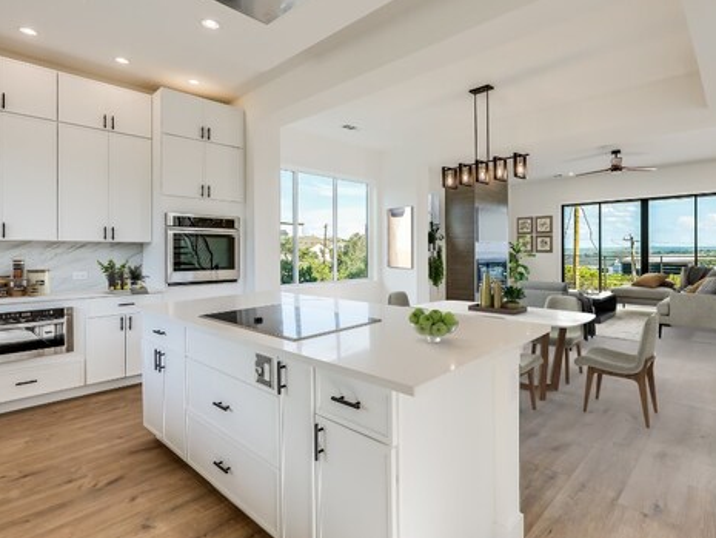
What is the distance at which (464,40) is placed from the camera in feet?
8.40

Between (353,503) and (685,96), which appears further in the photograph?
(685,96)

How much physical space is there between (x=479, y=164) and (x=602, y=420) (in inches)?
103

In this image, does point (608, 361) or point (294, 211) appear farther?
point (294, 211)

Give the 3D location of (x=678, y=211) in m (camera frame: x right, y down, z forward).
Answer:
(6.60, -1.17, 8.07)

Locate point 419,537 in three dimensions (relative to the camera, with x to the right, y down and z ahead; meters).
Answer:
(0.20, 0.85, 1.38)

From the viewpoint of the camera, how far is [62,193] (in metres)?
3.83

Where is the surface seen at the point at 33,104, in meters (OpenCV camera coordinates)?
(-2.67, -1.37, 3.65)

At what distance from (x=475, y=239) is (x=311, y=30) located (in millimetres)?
5151

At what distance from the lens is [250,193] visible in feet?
15.2

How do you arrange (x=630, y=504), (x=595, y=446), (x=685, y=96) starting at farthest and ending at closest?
1. (x=685, y=96)
2. (x=595, y=446)
3. (x=630, y=504)

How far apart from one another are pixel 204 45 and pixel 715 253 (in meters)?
9.42

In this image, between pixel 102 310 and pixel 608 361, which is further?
pixel 102 310

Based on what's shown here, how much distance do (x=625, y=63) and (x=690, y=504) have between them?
11.3 ft

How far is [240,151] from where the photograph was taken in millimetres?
4640

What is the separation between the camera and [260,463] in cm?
188

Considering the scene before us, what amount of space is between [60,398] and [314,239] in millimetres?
3375

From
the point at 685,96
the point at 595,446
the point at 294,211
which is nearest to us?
the point at 595,446

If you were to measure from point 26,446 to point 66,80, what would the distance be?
292 cm

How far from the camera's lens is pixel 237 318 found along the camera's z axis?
234cm

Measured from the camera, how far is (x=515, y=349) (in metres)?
1.69

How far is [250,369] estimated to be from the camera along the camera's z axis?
1.92 metres

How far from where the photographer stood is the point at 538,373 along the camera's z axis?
150 inches
